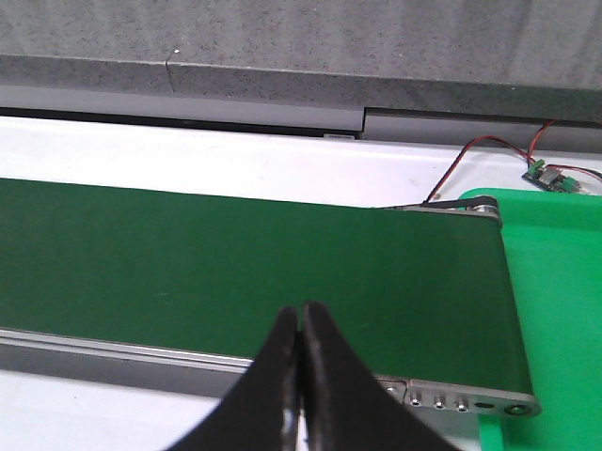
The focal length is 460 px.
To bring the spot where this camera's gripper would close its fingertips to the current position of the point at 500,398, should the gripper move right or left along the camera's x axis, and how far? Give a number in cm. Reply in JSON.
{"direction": "right", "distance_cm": 11.9}

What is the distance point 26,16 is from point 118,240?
1.386 ft

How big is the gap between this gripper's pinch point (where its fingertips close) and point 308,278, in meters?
0.230

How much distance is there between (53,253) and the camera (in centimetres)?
36.7

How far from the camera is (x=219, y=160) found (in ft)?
1.794

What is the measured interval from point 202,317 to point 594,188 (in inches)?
17.04

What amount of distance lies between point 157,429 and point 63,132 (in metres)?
0.408

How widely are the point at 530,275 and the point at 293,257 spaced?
0.734 ft

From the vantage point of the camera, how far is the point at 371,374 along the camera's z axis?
0.081 meters

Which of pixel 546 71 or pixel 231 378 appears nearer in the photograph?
pixel 231 378

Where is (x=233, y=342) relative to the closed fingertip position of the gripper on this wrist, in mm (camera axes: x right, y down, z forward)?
(-46, 54, 195)

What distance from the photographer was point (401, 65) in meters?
0.510

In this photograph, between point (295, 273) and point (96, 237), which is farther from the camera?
point (96, 237)

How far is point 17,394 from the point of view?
0.355m

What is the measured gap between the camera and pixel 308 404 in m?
0.094

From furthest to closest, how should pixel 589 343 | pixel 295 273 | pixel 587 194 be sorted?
1. pixel 587 194
2. pixel 589 343
3. pixel 295 273

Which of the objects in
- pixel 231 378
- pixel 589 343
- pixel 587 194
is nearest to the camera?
pixel 231 378

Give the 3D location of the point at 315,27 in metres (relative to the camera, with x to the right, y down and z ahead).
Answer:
(0.022, -0.232, 0.577)

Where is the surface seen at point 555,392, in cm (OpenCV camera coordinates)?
(19.1, 13.2, 34.6)

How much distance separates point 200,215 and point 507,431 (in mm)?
282

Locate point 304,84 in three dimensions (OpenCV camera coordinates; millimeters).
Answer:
(7, -144, 512)

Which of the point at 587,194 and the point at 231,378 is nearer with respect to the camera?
the point at 231,378

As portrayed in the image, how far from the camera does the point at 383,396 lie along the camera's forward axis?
0.073 metres

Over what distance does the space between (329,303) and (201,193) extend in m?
0.237

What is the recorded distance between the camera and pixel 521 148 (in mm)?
549

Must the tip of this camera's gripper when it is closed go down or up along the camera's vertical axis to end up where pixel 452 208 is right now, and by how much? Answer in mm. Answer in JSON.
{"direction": "up", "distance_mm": 37}

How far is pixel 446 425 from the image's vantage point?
0.335 meters
